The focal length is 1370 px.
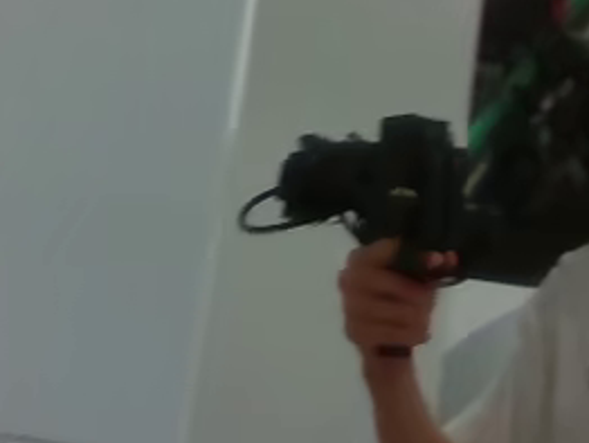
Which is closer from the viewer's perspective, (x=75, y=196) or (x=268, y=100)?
(x=75, y=196)

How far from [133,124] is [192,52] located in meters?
0.062

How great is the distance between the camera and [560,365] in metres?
1.239

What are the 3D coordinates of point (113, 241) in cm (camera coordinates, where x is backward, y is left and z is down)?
(-84.1, 11.2, 1.3)

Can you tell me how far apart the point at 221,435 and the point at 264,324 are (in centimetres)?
16.2

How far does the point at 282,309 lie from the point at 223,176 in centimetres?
101.8

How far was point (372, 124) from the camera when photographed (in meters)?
1.964

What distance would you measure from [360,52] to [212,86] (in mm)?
1134

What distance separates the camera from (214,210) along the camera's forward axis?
860mm

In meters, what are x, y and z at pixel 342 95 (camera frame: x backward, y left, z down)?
(-1.970, -0.069, -0.181)

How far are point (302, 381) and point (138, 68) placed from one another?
1035 mm

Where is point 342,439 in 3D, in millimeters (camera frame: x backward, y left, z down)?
(-1836, -65, 293)

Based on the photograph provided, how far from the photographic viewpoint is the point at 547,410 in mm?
1239

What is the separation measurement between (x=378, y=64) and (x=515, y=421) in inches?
33.45

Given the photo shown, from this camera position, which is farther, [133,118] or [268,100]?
[268,100]

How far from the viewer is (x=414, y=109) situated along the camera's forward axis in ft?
6.487

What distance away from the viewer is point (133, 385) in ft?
2.692

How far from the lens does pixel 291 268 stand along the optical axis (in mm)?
1893

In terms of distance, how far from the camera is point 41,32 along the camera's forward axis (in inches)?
34.20

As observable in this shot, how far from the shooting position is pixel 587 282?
1.250m
